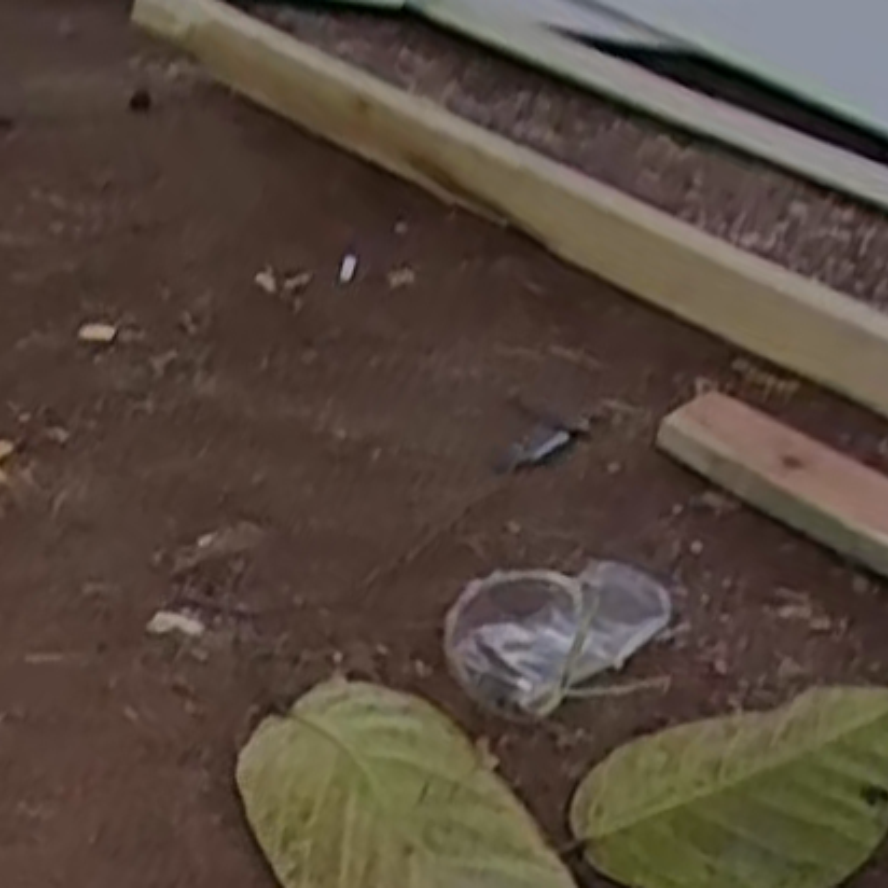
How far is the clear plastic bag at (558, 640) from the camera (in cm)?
82.1
